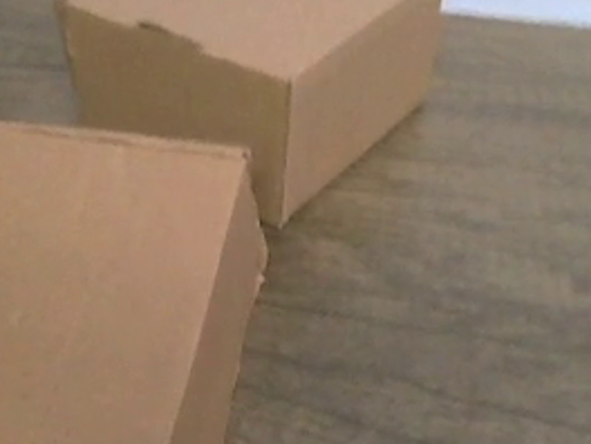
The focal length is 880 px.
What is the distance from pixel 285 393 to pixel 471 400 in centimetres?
5.6

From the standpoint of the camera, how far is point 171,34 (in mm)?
310

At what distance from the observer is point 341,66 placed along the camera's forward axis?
314 mm

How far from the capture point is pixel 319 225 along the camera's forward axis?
330mm

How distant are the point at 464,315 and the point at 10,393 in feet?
0.525

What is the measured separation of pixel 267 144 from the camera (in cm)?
30.6

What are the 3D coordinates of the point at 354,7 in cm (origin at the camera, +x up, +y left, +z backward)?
(7.7, -2.0, -32.8)

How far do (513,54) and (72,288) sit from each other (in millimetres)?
287

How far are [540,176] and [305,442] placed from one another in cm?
16.7

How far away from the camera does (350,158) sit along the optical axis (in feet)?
1.155

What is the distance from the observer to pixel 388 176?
35.7cm

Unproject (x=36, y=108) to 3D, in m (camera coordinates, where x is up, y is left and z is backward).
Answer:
(0.050, 0.114, -0.380)

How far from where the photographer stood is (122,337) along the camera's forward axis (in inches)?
8.25

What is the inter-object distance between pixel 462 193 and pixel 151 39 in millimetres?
133

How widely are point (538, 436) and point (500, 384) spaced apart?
20 mm

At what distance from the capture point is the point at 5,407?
0.191 metres

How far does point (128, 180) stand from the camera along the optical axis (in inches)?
10.15

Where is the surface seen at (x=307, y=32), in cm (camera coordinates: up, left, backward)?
(6.5, -0.3, -31.3)
